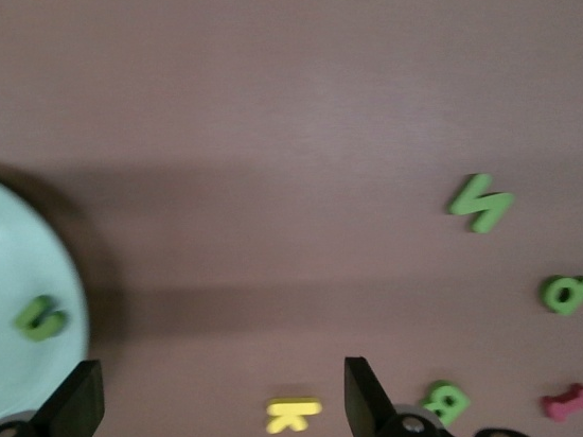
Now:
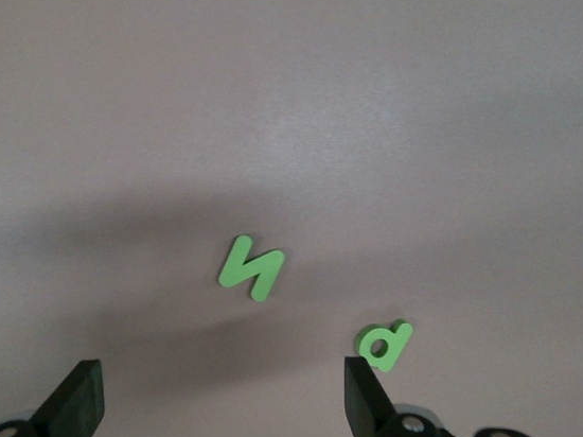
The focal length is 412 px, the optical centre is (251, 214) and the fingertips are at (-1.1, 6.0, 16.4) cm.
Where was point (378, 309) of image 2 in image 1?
[565, 263]
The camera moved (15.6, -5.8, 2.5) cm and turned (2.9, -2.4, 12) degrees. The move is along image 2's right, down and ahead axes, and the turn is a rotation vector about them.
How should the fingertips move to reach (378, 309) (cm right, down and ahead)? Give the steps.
Match in image 1: (565, 263)
Lens distortion: small
Without the rotation = (565, 263) rotated by (-2.9, 2.4, -12) degrees = (600, 215)
Shift in x = 600 − 378 = 222 px
Pixels from centre = 600 − 251 = 349 px
Depth = (focal length × move right − pixels from centre × move ahead) ÷ shift = (412 × 15.6 − 349 × 2.5) ÷ 222 = (6427.2 − 872.5) ÷ 222 = 5554.7 ÷ 222 = 25.0 cm
Right of the camera = (x − centre x) × depth ÷ focal length = (378 − 251) × 25.0 ÷ 412 = 7.7 cm
Down from the camera = (y − centre y) × depth ÷ focal length = (309 − 214) × 25.0 ÷ 412 = 5.8 cm
From the fingertips = (right, down, depth) − fingertips = (7.7, 5.8, 25.0) − (-1.1, 6.0, 16.4) = (8.8, -0.2, 8.6) cm
If I closed now, would that point be between the fingertips? no
